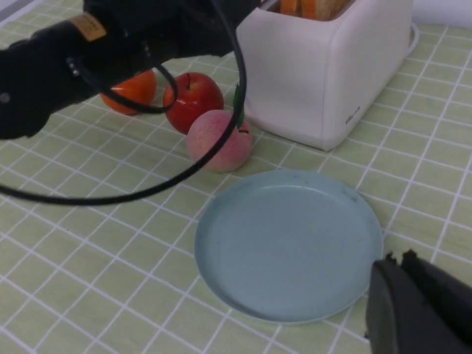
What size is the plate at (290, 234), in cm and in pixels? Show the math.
Real size ≈ 18.9 cm
Edges: (194, 246), (382, 246)
Apparent size = 382 - 194 = 188 px
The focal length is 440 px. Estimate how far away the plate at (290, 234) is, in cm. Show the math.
Distance = focal length × real size / apparent size = 440 × 18.9 / 188 = 44.2 cm
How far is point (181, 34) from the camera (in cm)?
36.8
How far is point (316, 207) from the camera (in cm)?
48.6
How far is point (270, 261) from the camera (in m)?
0.45
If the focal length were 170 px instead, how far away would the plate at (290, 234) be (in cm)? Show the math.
Distance = focal length × real size / apparent size = 170 × 18.9 / 188 = 17.1 cm
